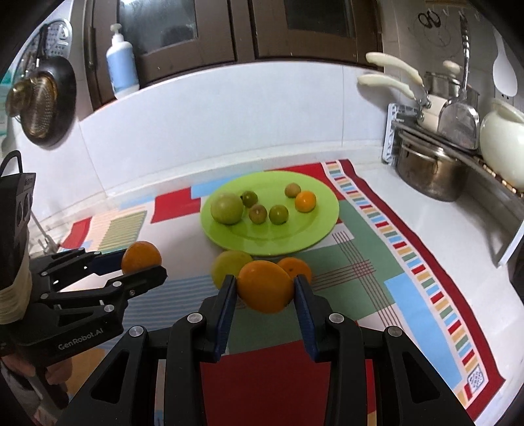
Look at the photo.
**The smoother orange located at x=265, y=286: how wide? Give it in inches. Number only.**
1.3

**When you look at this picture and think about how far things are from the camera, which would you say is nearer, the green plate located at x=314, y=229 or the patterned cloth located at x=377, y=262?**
patterned cloth

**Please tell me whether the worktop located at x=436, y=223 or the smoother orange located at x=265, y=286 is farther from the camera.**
worktop

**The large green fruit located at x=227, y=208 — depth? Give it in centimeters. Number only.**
28.6

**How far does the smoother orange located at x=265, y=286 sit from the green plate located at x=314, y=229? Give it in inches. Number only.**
7.1

